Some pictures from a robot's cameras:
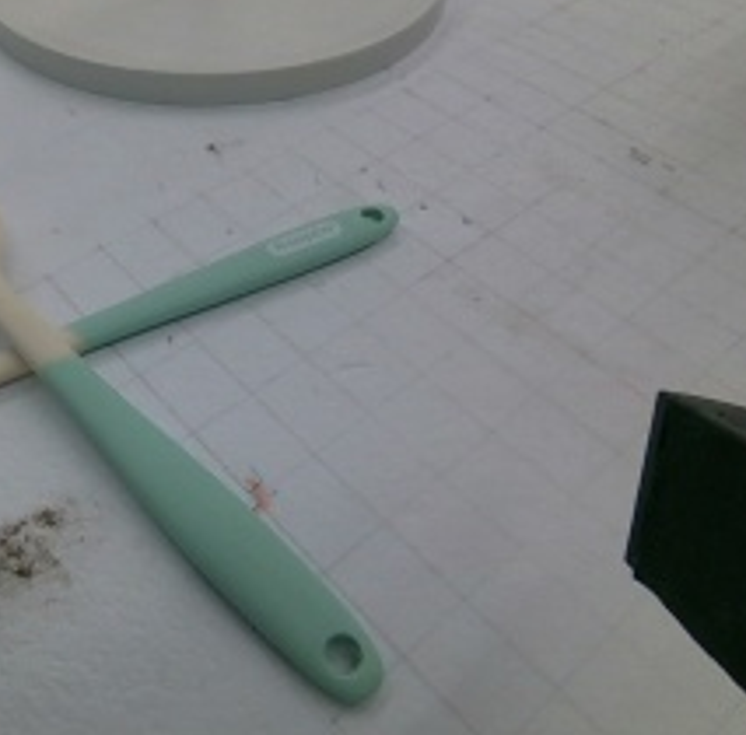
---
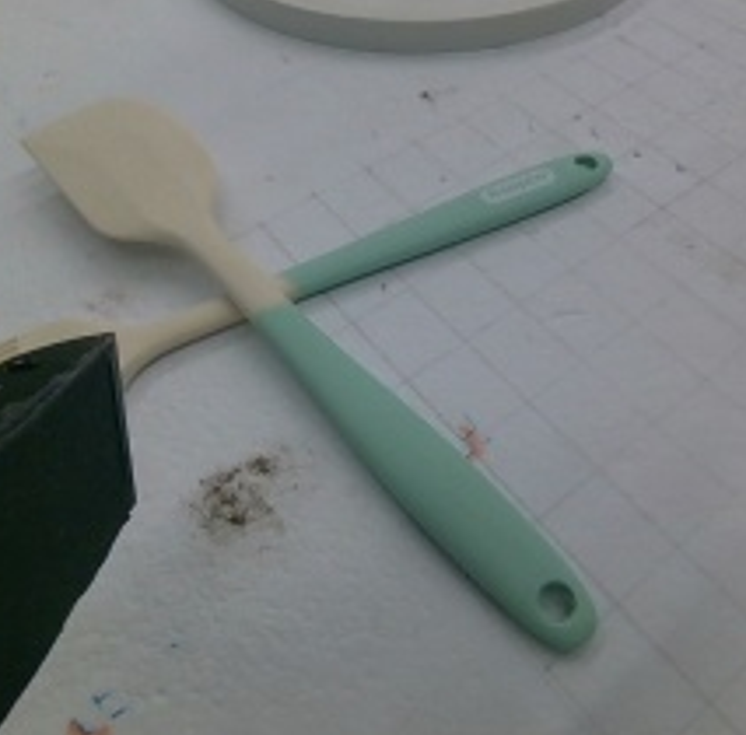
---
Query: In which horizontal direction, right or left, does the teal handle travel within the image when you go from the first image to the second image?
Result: right
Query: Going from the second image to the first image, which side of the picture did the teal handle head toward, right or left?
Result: left
